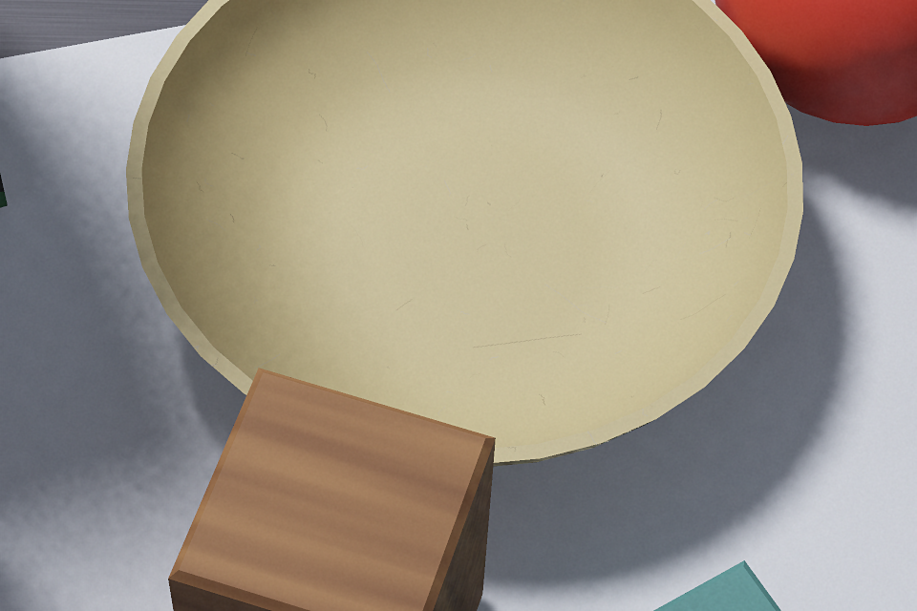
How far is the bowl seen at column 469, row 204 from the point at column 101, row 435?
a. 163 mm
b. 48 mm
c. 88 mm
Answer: c.
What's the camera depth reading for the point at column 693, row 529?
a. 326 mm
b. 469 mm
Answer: b.
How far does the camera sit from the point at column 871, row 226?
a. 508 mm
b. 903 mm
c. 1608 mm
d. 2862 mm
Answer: a.
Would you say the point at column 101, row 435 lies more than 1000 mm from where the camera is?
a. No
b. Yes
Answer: a.
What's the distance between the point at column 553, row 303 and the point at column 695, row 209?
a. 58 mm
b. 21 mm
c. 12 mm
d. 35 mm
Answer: d.
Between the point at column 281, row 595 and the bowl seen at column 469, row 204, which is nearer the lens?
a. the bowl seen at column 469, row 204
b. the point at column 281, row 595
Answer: b.
